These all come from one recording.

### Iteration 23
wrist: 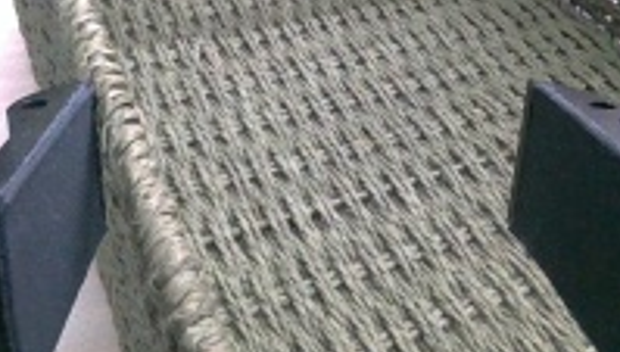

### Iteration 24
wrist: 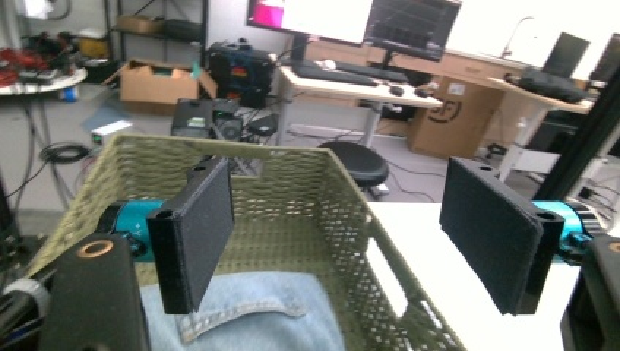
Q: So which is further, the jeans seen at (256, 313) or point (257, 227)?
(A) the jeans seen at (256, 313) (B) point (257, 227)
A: B
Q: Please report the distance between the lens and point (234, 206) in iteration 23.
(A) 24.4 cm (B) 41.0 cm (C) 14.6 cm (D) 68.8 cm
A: A

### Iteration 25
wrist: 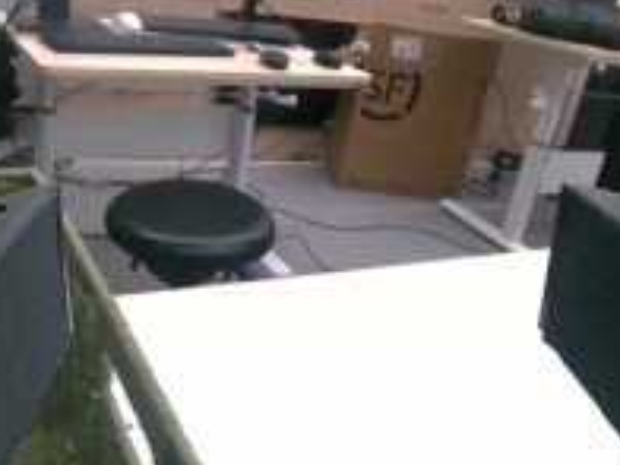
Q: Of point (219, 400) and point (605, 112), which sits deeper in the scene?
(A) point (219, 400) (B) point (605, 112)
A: B
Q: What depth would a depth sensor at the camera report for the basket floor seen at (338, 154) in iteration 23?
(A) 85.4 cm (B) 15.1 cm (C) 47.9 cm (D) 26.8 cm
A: D
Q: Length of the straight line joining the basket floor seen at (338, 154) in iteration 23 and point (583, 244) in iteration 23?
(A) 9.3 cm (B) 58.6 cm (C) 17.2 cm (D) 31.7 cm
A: C
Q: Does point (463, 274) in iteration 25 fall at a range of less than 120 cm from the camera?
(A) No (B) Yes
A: B
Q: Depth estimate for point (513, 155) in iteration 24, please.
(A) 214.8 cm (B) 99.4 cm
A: A
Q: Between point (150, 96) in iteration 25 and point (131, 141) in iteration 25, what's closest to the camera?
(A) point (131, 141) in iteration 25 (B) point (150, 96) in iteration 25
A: A
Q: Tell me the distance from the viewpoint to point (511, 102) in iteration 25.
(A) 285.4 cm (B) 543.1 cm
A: A
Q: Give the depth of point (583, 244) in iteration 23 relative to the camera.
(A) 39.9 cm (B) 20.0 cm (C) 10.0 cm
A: C
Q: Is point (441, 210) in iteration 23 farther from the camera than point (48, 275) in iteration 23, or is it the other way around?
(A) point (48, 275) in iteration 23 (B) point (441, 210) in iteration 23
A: B
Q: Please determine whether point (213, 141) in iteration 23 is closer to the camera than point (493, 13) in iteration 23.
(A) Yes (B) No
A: A
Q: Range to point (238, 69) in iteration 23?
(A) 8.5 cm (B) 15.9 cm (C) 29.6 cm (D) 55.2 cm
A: C
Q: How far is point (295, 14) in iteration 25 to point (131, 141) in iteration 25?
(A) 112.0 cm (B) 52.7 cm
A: A
